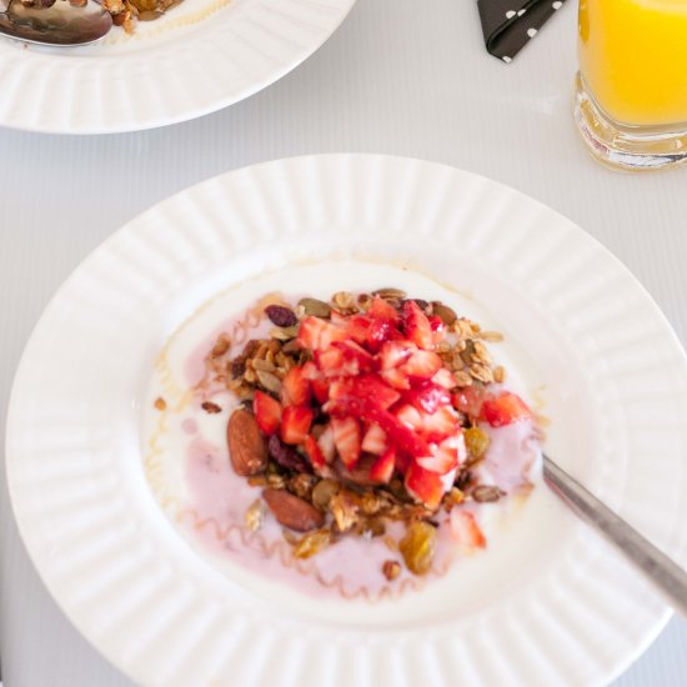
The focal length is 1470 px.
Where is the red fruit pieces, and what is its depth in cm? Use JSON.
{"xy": [505, 410], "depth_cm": 51.5}
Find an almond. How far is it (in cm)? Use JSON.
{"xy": [245, 444], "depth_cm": 50.6}
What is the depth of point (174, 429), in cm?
51.5
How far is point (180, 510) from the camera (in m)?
0.497
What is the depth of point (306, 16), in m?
0.596
